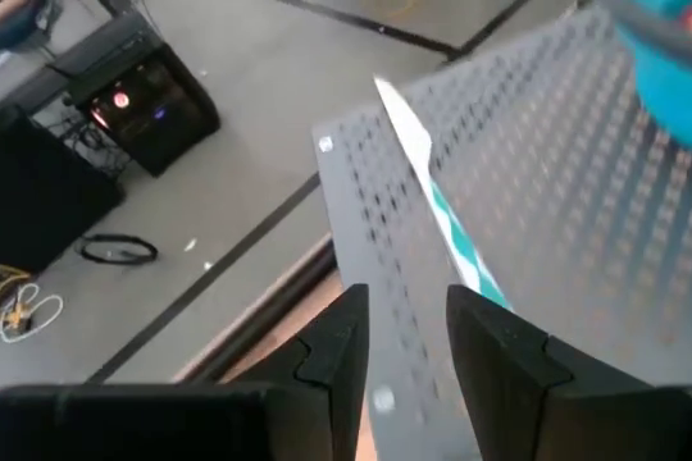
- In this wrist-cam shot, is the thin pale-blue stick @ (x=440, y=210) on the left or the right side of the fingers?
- right
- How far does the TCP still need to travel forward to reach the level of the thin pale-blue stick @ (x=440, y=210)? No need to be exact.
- 11 centimeters
